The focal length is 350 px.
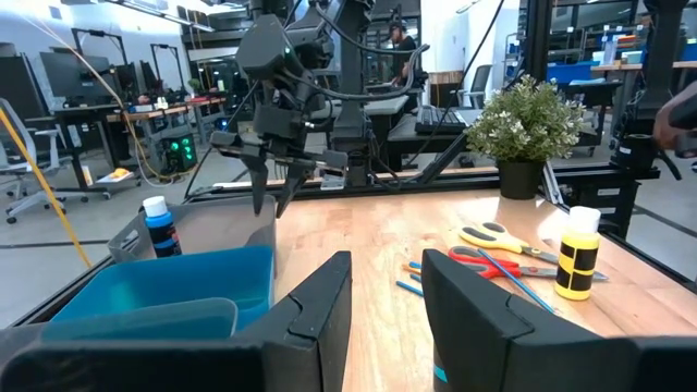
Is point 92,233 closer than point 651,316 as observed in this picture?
No

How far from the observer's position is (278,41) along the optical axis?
405mm

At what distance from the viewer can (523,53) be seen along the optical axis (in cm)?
68.2

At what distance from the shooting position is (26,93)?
3.409 m

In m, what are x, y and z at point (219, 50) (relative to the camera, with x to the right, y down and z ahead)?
(-1.861, -2.101, 4.943)

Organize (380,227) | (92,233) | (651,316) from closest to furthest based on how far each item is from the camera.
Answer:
(651,316)
(380,227)
(92,233)

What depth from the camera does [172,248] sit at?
1.407 feet

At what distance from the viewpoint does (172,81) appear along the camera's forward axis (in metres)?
4.889

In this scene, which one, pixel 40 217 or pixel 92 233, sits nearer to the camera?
pixel 92 233

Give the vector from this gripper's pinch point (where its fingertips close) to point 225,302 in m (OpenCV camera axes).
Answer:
(-0.108, 0.061, 0.165)

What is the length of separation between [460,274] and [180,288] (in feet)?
1.303

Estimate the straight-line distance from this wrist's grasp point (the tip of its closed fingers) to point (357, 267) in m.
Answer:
0.377

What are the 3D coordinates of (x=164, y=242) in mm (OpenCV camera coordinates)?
(-223, 51, 419)

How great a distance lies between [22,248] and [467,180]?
3481 millimetres

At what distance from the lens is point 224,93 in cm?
497.8

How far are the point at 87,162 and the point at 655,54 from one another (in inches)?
205.02

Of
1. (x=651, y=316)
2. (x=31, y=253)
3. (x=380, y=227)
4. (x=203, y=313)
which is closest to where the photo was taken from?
(x=203, y=313)

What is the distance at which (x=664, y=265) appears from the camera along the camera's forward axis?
0.430 m

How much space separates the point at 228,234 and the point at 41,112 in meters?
4.230

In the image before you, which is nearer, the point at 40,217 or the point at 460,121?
the point at 460,121

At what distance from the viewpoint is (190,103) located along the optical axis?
4.445m

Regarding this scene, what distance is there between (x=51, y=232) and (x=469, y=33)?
5133mm

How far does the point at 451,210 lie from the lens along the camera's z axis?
649 mm

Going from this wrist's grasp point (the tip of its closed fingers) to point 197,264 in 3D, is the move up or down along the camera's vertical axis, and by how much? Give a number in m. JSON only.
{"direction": "down", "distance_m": 0.053}

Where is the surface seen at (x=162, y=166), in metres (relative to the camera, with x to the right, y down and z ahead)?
(-2.379, -0.425, 4.426)

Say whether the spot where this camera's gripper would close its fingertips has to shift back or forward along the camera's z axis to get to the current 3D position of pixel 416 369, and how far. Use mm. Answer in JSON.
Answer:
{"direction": "forward", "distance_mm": 197}

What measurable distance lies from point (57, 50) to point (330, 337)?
5189 mm
